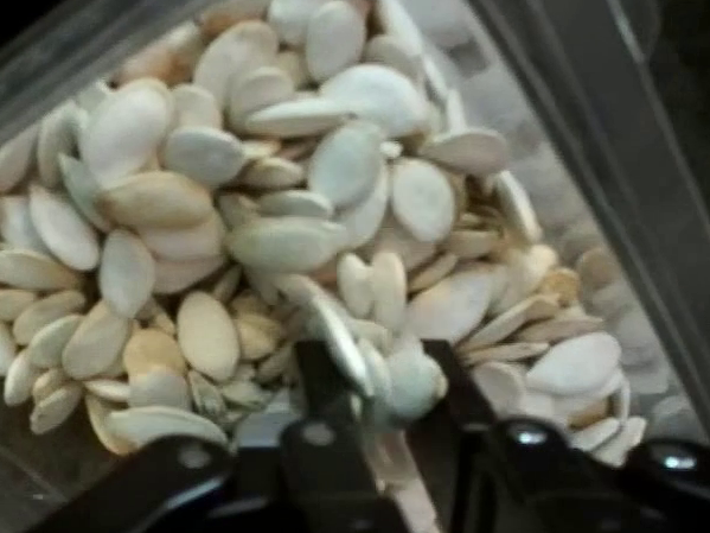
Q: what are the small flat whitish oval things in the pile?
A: pumpkin seeds in their shells
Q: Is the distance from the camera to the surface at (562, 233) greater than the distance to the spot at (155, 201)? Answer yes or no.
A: Yes.
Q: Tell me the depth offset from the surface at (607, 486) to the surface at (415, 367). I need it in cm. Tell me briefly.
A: Around 3.6 centimetres deeper.
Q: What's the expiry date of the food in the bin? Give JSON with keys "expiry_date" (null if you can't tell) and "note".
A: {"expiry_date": null, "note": "can't tell from the photo, no date is visible"}
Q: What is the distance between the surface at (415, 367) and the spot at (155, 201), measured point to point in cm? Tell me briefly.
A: It comes to 5.6 centimetres.
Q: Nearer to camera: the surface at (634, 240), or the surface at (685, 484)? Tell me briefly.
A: The surface at (685, 484) is the nearer one.
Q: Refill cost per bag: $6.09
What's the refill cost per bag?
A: The refill cost is $6.09 per bag.
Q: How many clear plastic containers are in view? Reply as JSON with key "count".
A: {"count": 1}
